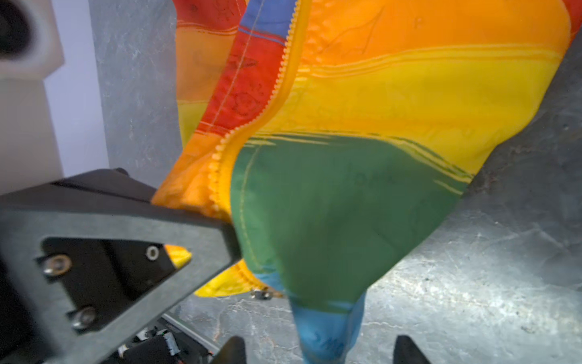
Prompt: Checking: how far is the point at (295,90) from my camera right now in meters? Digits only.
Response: 0.131

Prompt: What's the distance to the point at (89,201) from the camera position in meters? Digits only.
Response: 0.105

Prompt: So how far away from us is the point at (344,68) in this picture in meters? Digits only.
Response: 0.129

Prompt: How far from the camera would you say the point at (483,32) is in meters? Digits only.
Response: 0.107

